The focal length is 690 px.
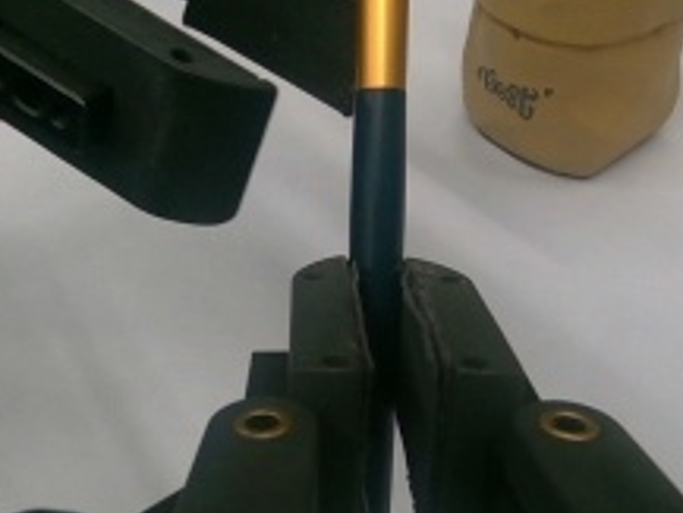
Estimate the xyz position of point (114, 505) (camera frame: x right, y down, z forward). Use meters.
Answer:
(-0.071, 0.078, 0.208)

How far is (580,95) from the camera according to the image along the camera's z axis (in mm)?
249

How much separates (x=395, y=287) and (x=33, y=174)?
0.291 metres

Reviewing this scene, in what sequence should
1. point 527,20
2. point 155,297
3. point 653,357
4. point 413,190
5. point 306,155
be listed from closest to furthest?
point 653,357 < point 527,20 < point 155,297 < point 413,190 < point 306,155

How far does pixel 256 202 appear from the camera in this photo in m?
0.297

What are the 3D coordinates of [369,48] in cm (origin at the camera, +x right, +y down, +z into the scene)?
(0.4, -2.6, 8.9)

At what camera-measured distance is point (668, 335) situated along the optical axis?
222 mm

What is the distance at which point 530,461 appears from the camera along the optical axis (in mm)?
65

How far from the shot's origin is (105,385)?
24.0 cm

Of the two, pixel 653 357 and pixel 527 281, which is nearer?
pixel 653 357

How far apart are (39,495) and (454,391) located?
0.189m

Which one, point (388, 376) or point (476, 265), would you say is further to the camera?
point (476, 265)

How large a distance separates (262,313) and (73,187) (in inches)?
5.11

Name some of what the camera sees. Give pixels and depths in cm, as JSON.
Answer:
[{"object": "tan pouch", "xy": [580, 48], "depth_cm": 23.8}]

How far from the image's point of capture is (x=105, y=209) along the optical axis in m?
0.307

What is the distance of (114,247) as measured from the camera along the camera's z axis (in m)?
0.289

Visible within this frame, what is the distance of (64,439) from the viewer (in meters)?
0.226

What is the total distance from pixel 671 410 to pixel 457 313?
0.502ft
